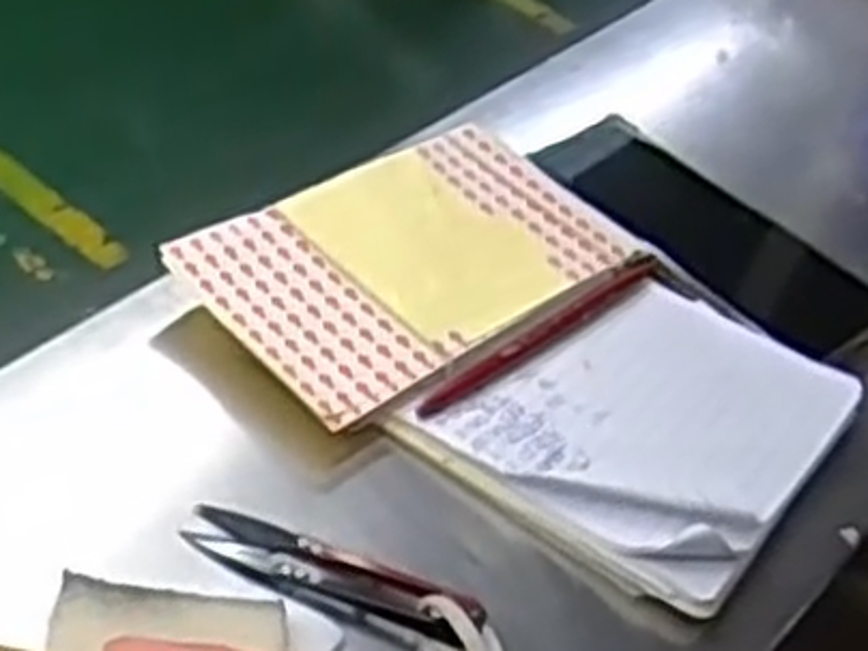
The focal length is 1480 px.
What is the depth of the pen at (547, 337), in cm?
59.6
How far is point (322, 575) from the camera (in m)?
0.496
